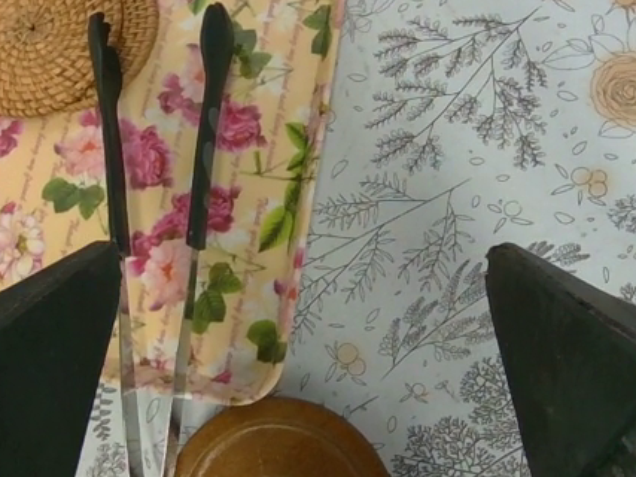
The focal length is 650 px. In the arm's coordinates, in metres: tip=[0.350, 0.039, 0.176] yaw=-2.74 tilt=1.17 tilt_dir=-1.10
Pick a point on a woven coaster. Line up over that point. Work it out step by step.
Woven coaster: at (17, 24)
Going straight down, the gripper lands at: (367, 316)
Error right in the image ≈ -0.192 m
Error up in the image ≈ 0.163 m
Image right, in the arm's axes = (cos(yaw), sin(yaw)) = (cos(-2.74), sin(-2.74)) = (-0.920, -0.391)
Image up, in the arm's axes = (-sin(yaw), cos(yaw)) = (0.391, -0.920)
Move = error right × image right + error up × image up = -0.192 × (-0.920, -0.391) + 0.163 × (0.391, -0.920) = (0.240, -0.075) m
New position = tip + move = (0.350, 0.039) + (0.240, -0.075) = (0.590, -0.036) m
Length of the move = √(0.240² + (-0.075)²) = 0.251 m
Lined up before the move (within 0.02 m)? 0.251 ≥ 0.02, so no
